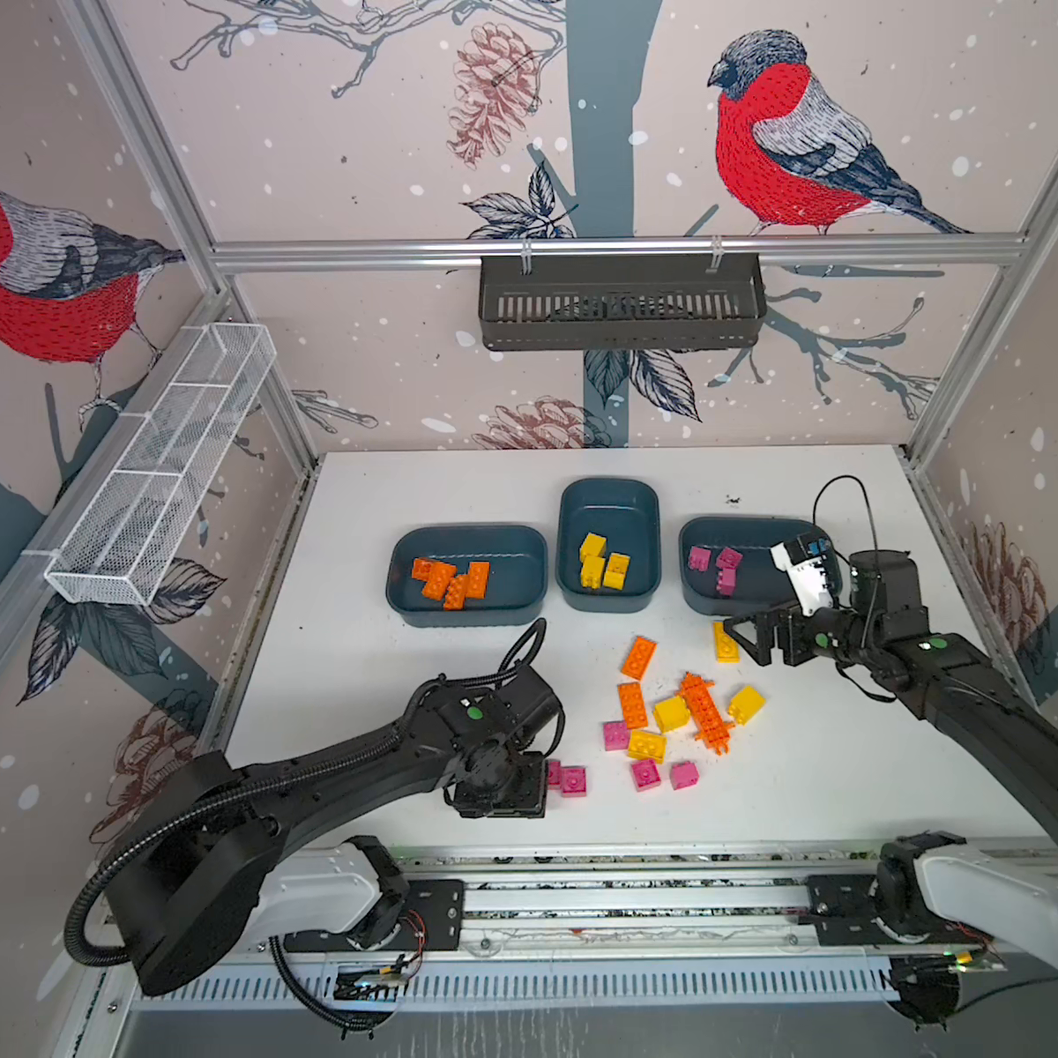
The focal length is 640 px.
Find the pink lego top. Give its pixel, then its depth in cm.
(729, 559), 106.4 cm
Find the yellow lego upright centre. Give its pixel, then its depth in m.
(618, 565), 1.058 m
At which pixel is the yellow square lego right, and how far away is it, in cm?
(744, 704), 89.9 cm
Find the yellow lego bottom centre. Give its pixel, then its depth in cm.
(643, 746), 87.1 cm
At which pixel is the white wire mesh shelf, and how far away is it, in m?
(160, 455), 0.812 m
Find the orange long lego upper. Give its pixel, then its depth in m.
(640, 651), 0.968 m
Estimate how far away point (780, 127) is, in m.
0.871
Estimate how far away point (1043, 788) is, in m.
0.479
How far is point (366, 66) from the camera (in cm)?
81.3
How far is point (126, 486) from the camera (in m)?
0.755
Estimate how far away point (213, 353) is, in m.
0.941
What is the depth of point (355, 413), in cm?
122.4
